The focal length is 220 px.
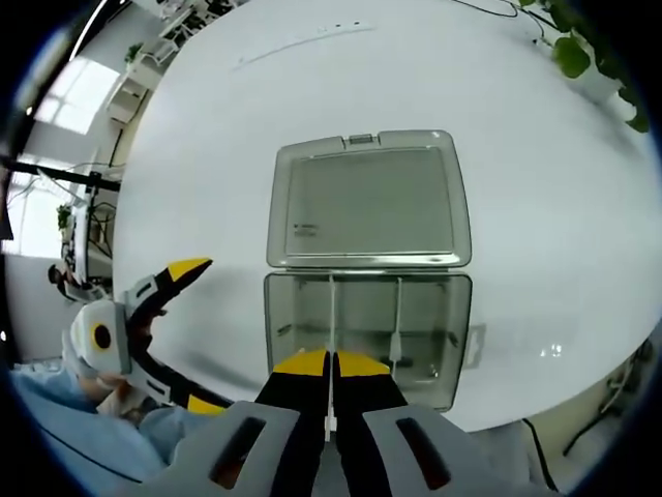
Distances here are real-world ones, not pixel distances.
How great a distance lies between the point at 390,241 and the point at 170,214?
1.143 ft

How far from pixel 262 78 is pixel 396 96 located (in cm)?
21.9

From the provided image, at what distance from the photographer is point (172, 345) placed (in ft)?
0.94

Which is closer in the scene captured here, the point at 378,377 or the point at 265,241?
the point at 378,377

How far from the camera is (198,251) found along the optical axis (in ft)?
0.87

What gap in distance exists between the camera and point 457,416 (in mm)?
160

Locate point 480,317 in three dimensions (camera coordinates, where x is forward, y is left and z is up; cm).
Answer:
(16.4, -13.8, -5.8)

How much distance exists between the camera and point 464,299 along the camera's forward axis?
0.453ft

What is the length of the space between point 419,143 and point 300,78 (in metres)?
0.20

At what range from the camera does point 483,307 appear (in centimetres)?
16.4

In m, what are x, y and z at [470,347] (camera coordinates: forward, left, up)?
(0.165, -0.132, -0.088)

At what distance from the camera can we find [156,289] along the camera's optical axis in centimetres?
17.3

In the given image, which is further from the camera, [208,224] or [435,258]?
[208,224]

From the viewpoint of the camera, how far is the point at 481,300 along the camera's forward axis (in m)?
0.17

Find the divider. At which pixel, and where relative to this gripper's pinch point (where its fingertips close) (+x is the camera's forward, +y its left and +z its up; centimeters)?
[331, 331], offset (7.6, 0.4, -1.2)

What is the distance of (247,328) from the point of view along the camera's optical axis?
0.23m

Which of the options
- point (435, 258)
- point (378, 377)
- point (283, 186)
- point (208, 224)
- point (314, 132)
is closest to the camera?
point (378, 377)

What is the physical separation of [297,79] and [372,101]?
0.12 m
